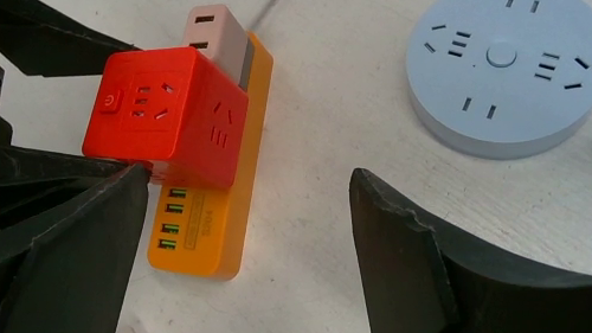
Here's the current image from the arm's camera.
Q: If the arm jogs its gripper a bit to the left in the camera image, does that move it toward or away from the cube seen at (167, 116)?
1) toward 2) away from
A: 1) toward
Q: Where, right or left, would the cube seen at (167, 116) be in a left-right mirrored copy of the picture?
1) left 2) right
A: 2) right
